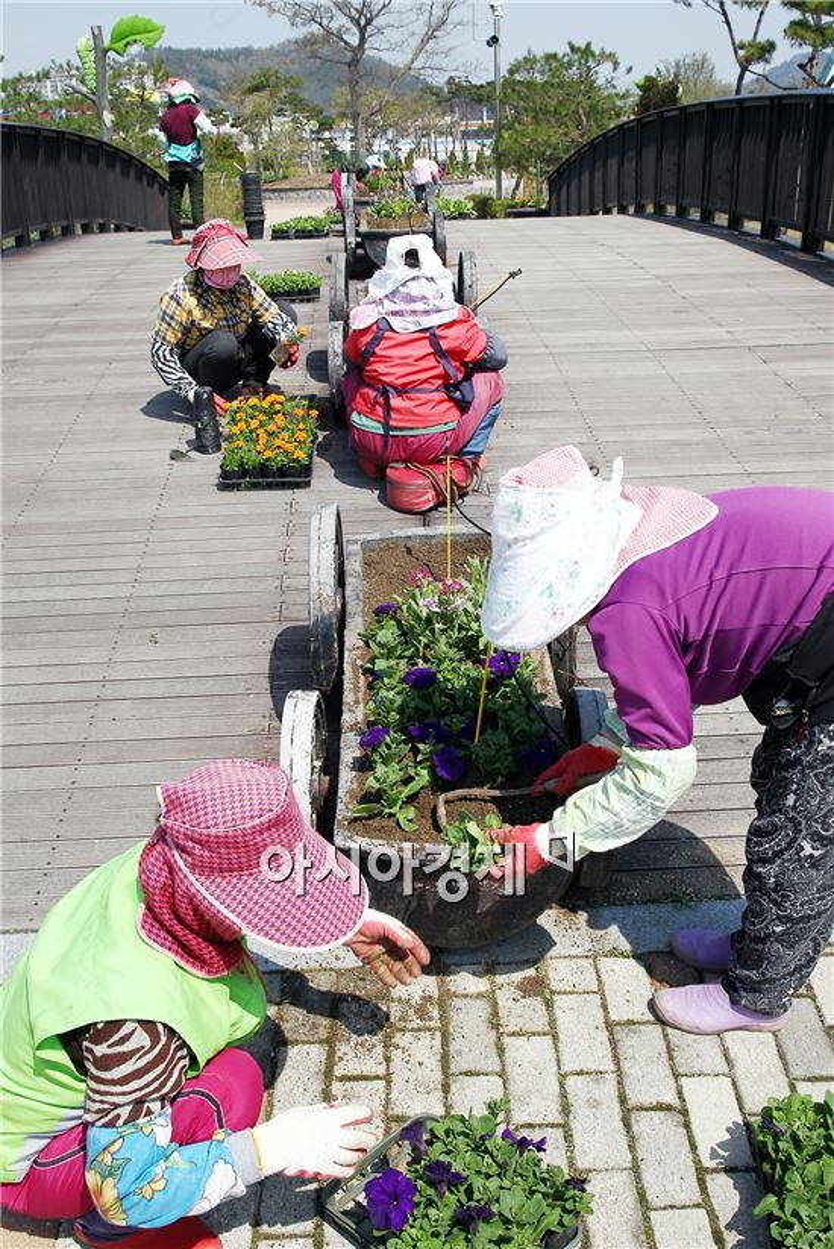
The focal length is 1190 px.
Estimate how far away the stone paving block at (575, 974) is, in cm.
311.1
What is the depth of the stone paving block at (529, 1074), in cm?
281.1
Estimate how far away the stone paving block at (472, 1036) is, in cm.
293.4
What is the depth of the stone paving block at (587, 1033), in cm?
293.4
